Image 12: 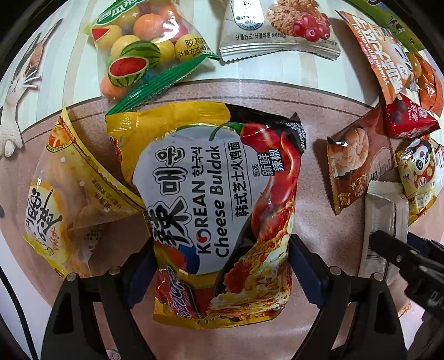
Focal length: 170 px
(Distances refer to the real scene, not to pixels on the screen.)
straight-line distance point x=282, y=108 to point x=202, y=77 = 6.7 centimeters
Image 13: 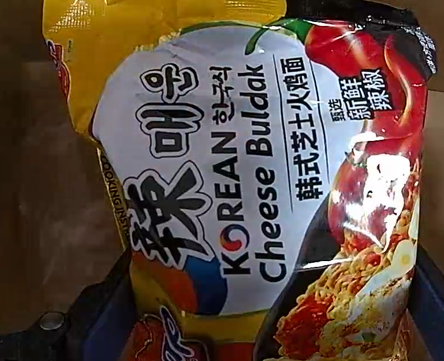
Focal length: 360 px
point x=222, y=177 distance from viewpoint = 8.3 centimeters
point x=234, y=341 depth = 8.8 centimeters
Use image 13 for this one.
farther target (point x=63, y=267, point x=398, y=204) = Point x=63, y=267
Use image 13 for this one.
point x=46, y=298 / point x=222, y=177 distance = 16.4 centimeters
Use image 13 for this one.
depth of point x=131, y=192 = 8.8 centimeters
